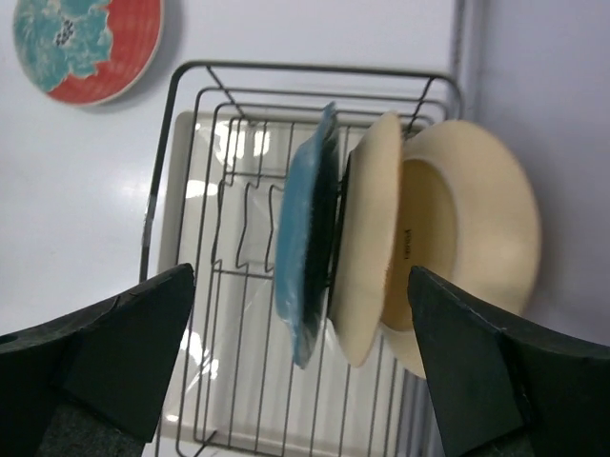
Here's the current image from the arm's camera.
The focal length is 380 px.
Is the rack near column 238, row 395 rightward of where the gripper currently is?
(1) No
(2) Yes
1
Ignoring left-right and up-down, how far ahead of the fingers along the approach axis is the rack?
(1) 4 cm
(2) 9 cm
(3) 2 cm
1
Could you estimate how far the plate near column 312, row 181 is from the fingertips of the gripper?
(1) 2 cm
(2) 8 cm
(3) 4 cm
2
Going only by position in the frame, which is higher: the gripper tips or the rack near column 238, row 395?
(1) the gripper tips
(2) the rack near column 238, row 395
1
